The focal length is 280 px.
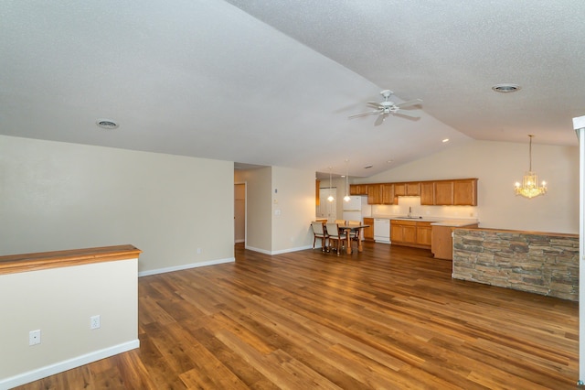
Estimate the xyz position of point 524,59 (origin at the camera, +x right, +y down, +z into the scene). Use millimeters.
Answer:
(1891, -1108, 2297)

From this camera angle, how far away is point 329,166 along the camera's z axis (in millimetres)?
8203

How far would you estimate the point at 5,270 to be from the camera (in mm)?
2314

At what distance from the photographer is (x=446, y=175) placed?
862 cm

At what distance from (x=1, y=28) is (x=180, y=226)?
13.8ft

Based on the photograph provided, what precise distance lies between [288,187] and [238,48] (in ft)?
17.4

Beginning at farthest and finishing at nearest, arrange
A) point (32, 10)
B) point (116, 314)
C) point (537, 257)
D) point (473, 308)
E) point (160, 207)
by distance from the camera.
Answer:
point (160, 207)
point (537, 257)
point (473, 308)
point (116, 314)
point (32, 10)

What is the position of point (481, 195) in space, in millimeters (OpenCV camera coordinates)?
(5328, 13, 7945)

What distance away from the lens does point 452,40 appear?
7.11ft

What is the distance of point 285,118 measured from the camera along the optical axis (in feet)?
15.4

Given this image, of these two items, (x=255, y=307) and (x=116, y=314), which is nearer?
(x=116, y=314)

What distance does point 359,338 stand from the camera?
10.00 feet

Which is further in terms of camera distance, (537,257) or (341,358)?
(537,257)

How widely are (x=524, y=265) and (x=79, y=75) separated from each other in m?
6.73

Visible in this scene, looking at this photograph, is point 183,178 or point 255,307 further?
point 183,178

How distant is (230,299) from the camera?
165 inches

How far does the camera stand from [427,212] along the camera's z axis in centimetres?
912

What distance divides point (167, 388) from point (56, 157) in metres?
4.18

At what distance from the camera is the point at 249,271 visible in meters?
5.83

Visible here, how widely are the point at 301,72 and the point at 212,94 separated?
117 cm

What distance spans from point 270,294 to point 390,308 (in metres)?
1.80

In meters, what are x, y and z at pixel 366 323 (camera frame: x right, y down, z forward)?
(0.89, 1.55, 3.40)

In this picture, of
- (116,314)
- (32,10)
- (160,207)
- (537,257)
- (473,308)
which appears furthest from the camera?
(160,207)
